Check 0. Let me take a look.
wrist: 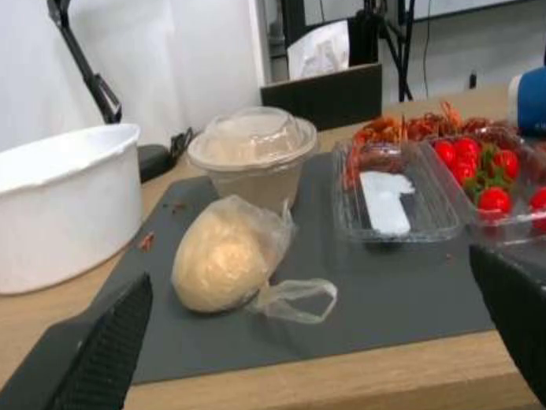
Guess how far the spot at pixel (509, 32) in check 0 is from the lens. roughly 2700 millimeters
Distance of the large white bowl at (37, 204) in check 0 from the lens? roughly 368 millimeters
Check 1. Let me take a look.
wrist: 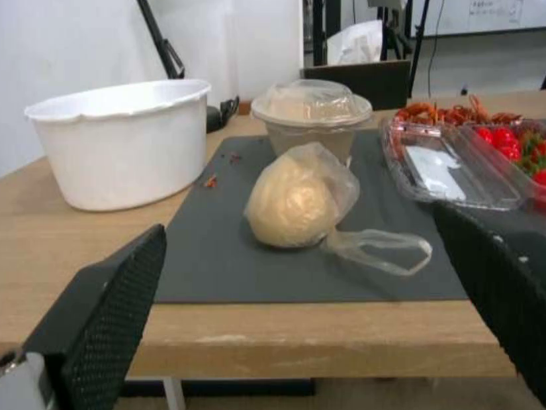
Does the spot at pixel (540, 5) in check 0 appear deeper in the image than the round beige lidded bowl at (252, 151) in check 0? yes
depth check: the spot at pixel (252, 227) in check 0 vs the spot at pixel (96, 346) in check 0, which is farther the spot at pixel (252, 227) in check 0
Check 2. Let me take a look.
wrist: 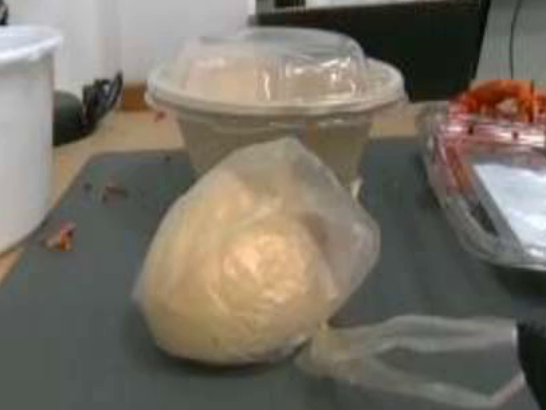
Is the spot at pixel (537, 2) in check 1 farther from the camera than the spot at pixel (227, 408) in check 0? yes
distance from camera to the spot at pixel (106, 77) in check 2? roughly 787 millimeters
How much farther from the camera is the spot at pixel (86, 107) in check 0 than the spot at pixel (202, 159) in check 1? 379 millimeters
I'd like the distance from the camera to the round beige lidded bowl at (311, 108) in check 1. roughly 373 millimeters
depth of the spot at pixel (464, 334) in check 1 roughly 198 millimeters
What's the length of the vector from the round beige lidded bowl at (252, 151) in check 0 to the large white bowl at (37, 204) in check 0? roughly 212 millimeters
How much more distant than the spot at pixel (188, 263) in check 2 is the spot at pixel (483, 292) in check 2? roughly 61 millimeters
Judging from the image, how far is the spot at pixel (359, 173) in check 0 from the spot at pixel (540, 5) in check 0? roughly 2961 millimeters
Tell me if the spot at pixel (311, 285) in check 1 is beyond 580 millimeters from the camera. no
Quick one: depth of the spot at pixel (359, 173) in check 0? roughly 442 millimeters
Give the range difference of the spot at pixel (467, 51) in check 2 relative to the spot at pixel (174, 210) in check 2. roughly 449 millimeters
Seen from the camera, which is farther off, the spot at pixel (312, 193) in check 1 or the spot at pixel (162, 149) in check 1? the spot at pixel (162, 149) in check 1
